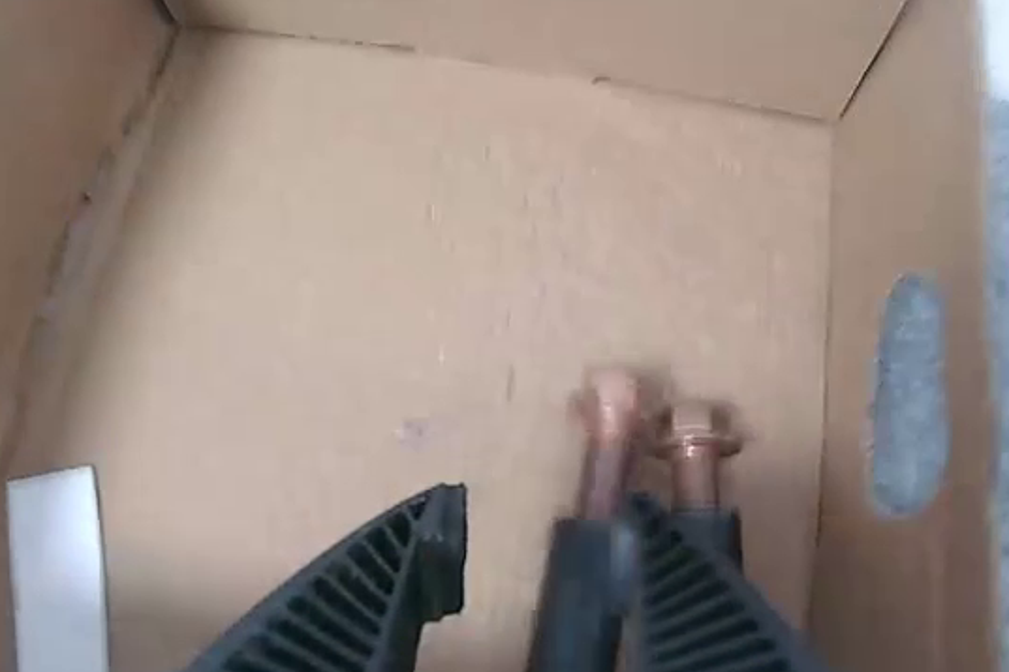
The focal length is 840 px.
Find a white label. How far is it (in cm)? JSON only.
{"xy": [57, 584], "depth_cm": 18.0}
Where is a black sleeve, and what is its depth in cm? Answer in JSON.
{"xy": [583, 580], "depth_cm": 16.9}
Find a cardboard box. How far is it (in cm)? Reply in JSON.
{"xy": [388, 239], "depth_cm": 21.0}
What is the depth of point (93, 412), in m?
0.195
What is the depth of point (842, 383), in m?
0.189
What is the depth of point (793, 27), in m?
0.198
